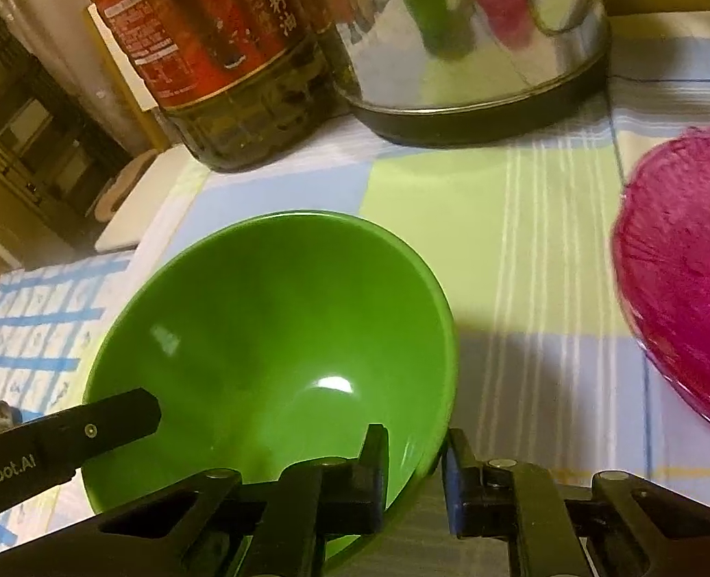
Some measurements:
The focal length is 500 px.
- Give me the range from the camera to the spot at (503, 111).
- 0.320 m
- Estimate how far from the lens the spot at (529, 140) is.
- 0.333 m
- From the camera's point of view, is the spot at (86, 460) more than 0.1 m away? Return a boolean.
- True
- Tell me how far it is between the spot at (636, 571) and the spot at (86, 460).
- 0.169 m
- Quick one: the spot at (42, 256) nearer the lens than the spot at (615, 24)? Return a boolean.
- False
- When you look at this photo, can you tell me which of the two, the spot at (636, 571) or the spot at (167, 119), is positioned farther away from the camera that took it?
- The spot at (167, 119)
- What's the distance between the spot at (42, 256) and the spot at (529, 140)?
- 1.937 m
